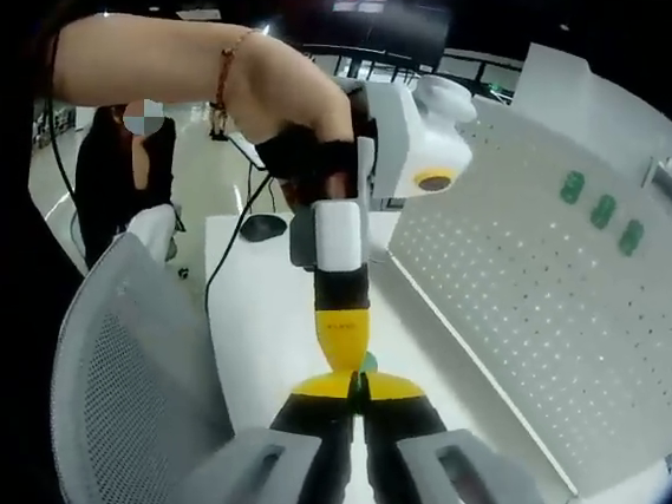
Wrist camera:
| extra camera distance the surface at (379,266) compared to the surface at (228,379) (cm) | 26 |
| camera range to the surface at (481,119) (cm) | 30 |
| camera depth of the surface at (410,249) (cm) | 49 |
